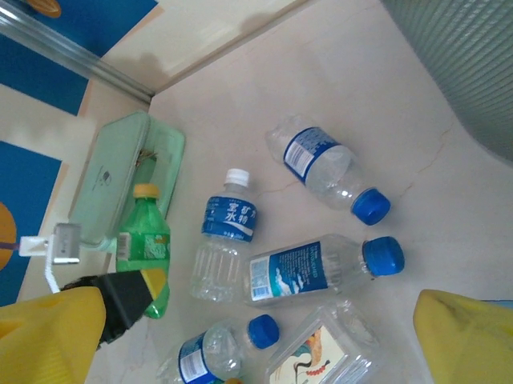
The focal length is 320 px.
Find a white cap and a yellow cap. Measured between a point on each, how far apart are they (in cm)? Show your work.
White cap: pixel (236, 176), depth ≈ 39.7 cm
Yellow cap: pixel (150, 191), depth ≈ 38.7 cm
Gap across the image ≈ 10.7 cm
Depth gap = 39.7 − 38.7 = 1.0 cm
Total distance = √(gap across the image² + depth gap²) = √(10.7² + 1.0²) = 10.7 cm
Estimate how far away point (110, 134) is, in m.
0.622
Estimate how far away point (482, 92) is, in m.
0.164
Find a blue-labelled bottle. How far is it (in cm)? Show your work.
Position in the image: (323, 264)
Edges: (316, 238), (326, 293)
Size in pixels = √((326 − 316)² + (293 − 238)²) = 56 px
True size ≈ 4.7 cm
Distance from the camera = focal length × true size ÷ size in pixels = 320 × 4.7 ÷ 56 = 26.9 cm
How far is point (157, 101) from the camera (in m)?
0.748
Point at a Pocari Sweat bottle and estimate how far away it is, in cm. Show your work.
Position in the image: (325, 166)
Edges: (310, 191), (348, 150)
Size in pixels = √((348 − 310)² + (191 − 150)²) = 56 px
True size ≈ 5.4 cm
Distance from the camera = focal length × true size ÷ size in pixels = 320 × 5.4 ÷ 56 = 30.9 cm
